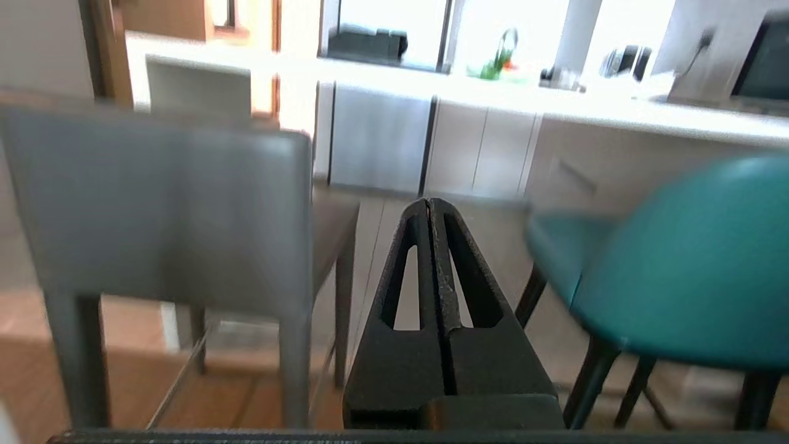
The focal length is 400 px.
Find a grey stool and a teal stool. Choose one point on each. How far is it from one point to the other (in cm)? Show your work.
Grey stool: at (160, 203), depth ≈ 46.7 cm
Teal stool: at (690, 264), depth ≈ 47.7 cm
Gap across the image ≈ 63.7 cm
Depth gap = 47.7 - 46.7 = 1.0 cm
Distance = sqrt(gap across the image^2 + depth gap^2) = sqrt(63.7^2 + 1.0^2) = 63.7 cm
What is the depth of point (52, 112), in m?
0.428
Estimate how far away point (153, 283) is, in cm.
51.0
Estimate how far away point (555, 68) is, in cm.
283.6
